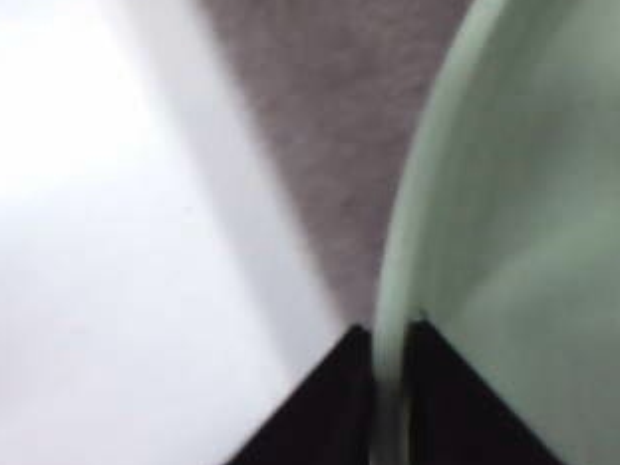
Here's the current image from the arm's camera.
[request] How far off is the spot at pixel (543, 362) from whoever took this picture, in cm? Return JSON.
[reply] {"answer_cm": 13.4}
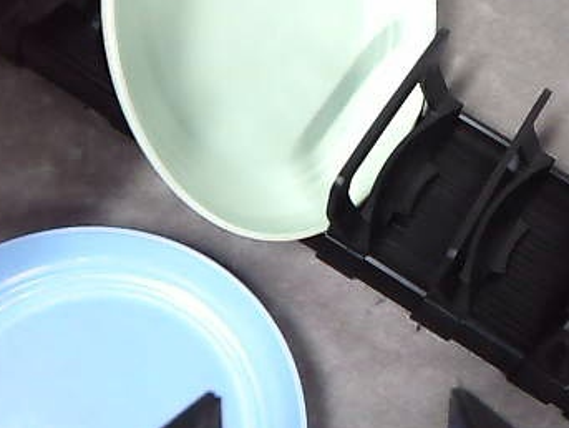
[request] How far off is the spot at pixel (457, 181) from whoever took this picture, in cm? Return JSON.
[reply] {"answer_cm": 40.8}
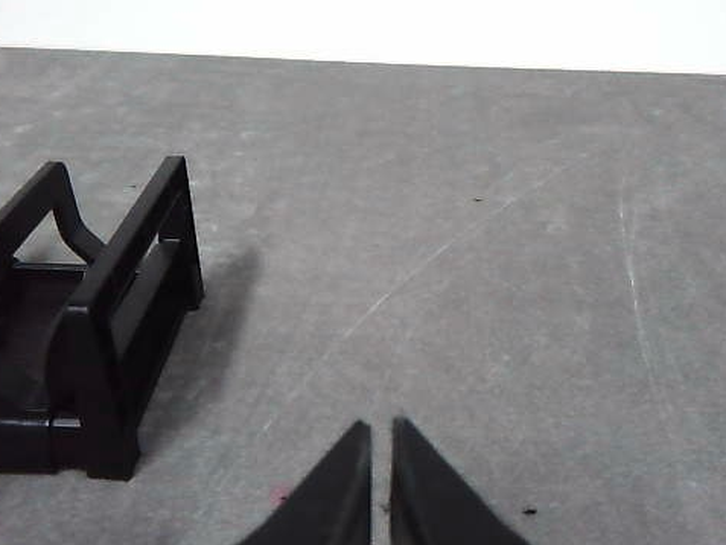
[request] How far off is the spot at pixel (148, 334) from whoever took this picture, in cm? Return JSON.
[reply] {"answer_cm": 28.4}
